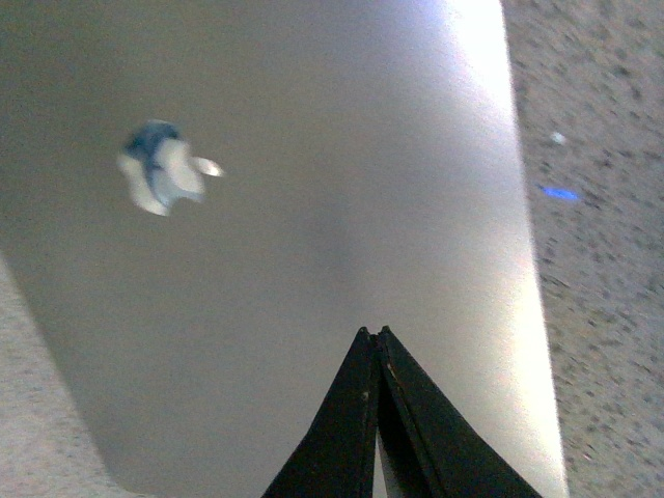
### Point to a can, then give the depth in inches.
I can't see the can here.

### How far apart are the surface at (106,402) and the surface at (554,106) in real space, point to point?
Estimated: 8.7 inches.

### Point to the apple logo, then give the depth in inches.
(161,169), 5.7 inches

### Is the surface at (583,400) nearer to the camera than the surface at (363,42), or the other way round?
Should be the surface at (363,42).

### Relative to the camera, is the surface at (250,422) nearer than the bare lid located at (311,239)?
no

